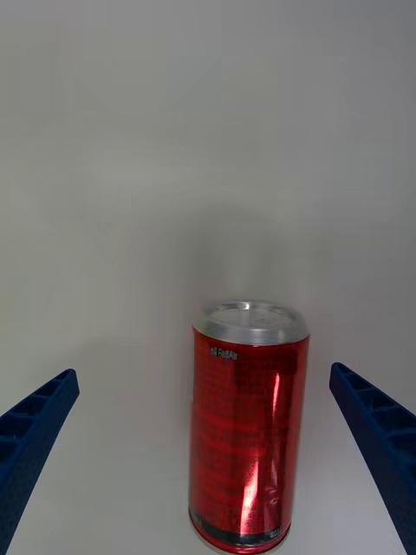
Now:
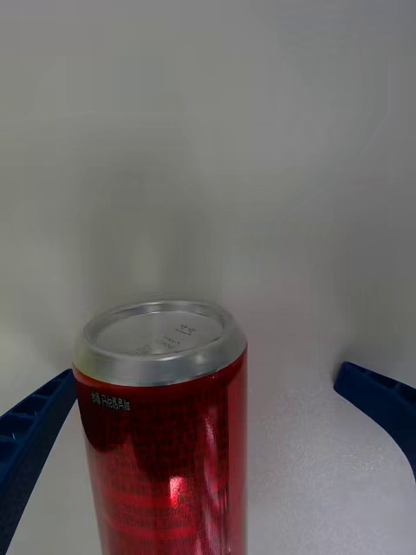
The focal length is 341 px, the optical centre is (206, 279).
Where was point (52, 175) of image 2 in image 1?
[177, 208]
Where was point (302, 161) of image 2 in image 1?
[353, 211]
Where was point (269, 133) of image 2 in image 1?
[331, 191]
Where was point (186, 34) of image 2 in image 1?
[281, 126]
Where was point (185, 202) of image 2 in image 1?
[267, 233]
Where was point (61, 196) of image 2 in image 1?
[181, 222]
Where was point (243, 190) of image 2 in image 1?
[310, 227]
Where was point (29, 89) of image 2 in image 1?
[170, 152]
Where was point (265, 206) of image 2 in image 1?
[324, 240]
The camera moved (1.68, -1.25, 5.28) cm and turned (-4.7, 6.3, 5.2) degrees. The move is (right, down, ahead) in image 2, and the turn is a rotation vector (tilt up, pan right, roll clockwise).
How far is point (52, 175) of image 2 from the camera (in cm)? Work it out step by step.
Same point in image 1: (177, 208)
Lens distortion: small
With the camera's turn undone = (177, 208) rotated by (4.7, -6.3, -5.2) degrees = (130, 182)
Parallax in x = 130 - 52 = 78 px
Pixels from centre = 130 - 206 = -76 px
Depth = (focal length * move right - pixels from centre * move ahead) / parallax = (341 * 1.68 - (-76) * 5.28) / 78 = (572.88 - (-401.28)) / 78 = 974.16 / 78 = 12.5 cm
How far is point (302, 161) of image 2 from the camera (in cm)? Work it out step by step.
Same point in image 1: (353, 211)
Lens distortion: small
With the camera's turn undone = (353, 211) rotated by (4.7, -6.3, -5.2) degrees = (305, 173)
Parallax in y = 173 - 161 = 12 px
Pixels from centre = 173 - 279 = -106 px
Depth = (focal length * move down - pixels from centre * move ahead) / parallax = (341 * (-1.25) - (-106) * 5.28) / 12 = (-426.25 - (-559.68)) / 12 = 133.43 / 12 = 11.1 cm
